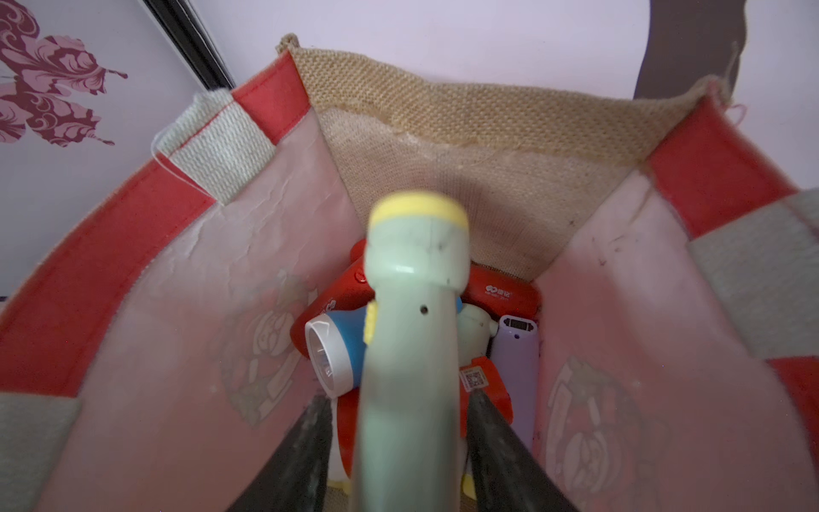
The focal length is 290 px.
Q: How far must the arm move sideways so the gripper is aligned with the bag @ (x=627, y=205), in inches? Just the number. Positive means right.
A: 4.1
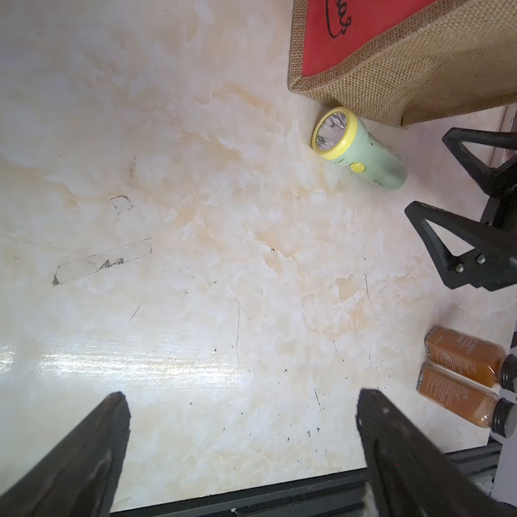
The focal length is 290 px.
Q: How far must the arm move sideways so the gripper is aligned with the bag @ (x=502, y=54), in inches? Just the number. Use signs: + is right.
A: 7.8
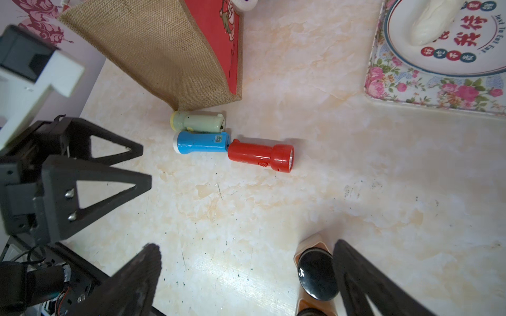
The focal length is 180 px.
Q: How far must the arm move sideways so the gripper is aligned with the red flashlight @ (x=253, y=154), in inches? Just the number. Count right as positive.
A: 0.4
